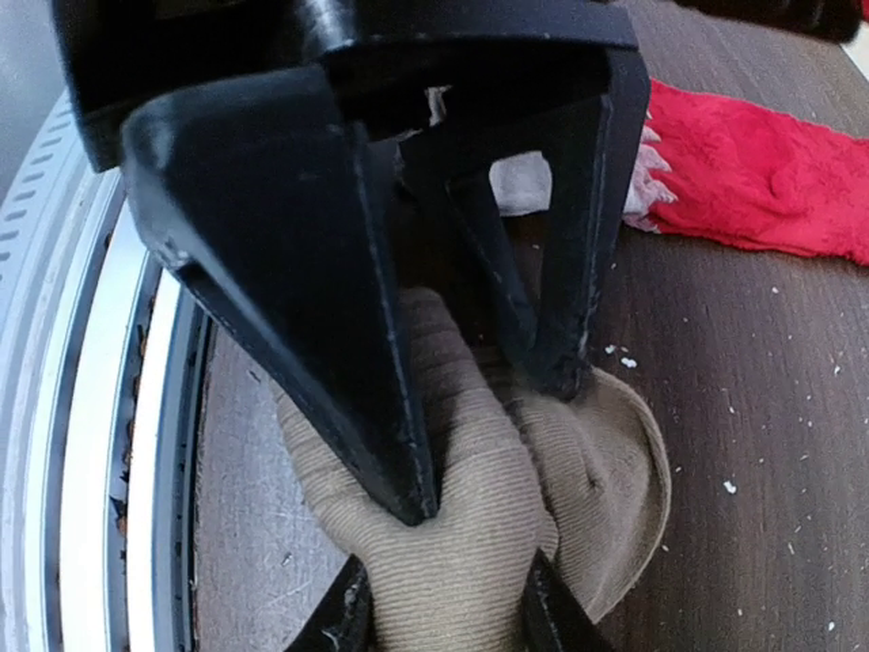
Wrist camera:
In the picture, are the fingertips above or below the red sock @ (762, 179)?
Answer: below
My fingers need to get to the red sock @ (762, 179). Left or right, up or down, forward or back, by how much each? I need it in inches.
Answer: 4.9 inches right, then 3.2 inches up, then 3.6 inches forward
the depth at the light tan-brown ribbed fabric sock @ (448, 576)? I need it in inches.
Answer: 2.8 inches
